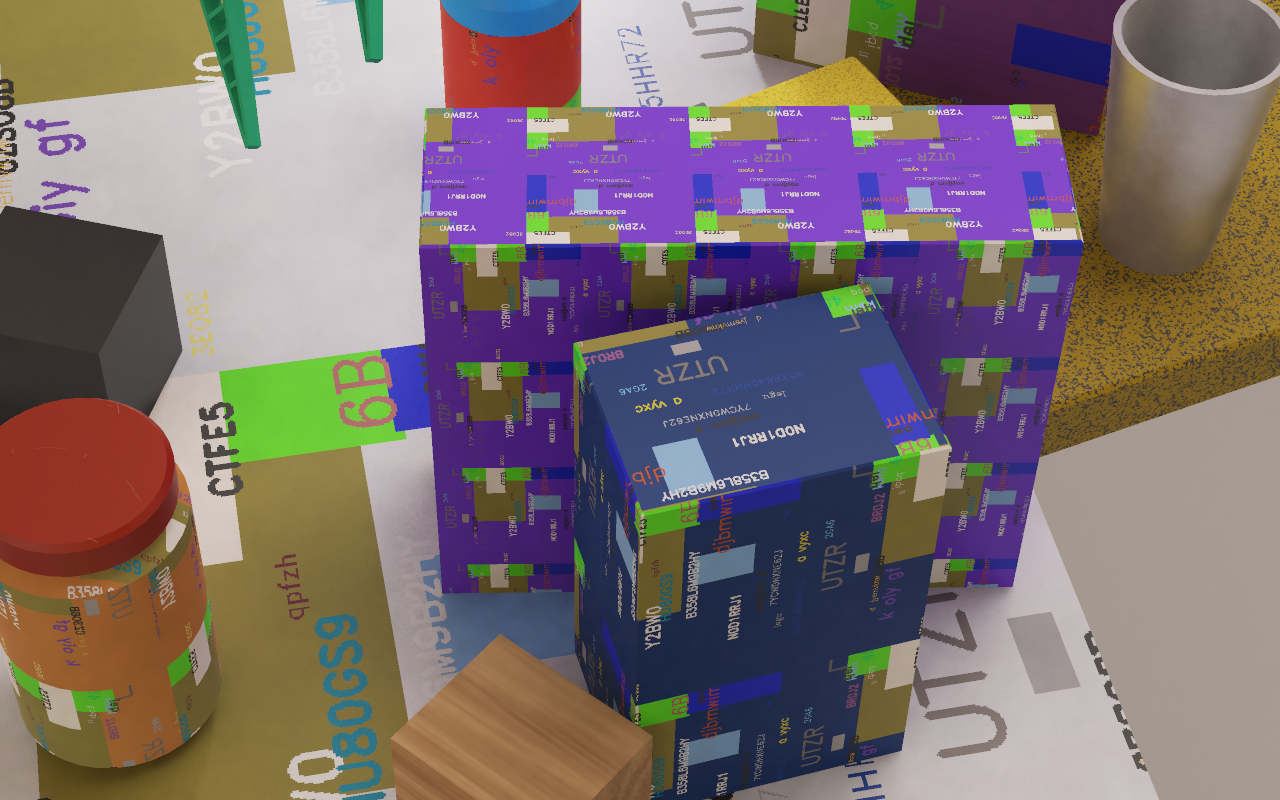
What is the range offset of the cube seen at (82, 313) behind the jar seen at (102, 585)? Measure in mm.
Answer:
The cube seen at (82, 313) is 126 mm farther back.
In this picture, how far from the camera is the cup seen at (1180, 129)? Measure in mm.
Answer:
It's roughly 914 mm from the lens.
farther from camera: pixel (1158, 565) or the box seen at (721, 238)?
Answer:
Pixel (1158, 565) is further away.
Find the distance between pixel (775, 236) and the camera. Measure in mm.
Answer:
Depth: 747 mm.
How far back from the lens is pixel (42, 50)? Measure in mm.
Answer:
1058 mm from the camera.
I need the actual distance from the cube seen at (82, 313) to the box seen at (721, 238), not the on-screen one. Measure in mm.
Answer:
Just about 252 mm.
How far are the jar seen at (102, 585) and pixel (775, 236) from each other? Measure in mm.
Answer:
Around 226 mm, point to point.
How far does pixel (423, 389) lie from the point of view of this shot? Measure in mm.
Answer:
About 932 mm from the camera.
